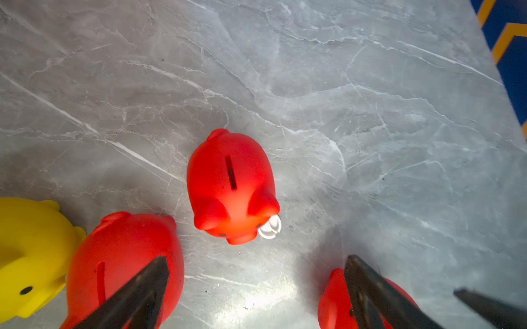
How much distance separates the camera from the red piggy bank at pixel (229, 173), in cm?
17.8 centimeters
I'd like to know the width of the red piggy bank at pixel (229, 173). [cm]
8.8 centimeters
Roughly how long would you say the red piggy bank at pixel (229, 173) is, in cm?
12.3 centimeters
